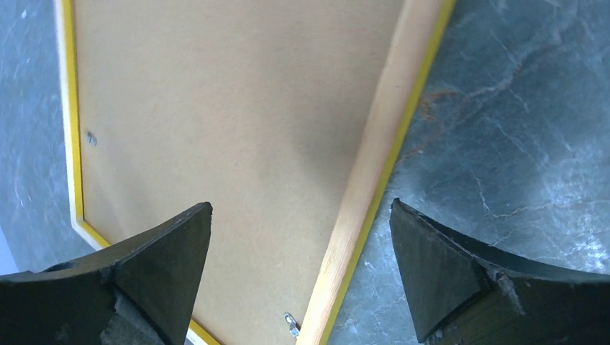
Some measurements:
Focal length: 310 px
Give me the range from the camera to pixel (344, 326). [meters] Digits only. 0.207
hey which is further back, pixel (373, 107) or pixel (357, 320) pixel (357, 320)
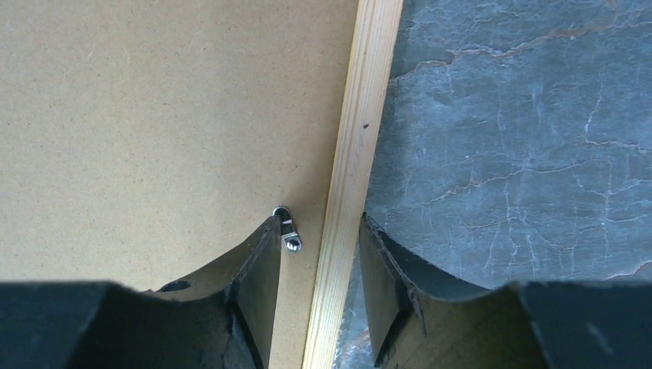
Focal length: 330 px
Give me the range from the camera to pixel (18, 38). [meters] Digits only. 0.141
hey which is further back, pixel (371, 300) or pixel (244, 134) pixel (244, 134)
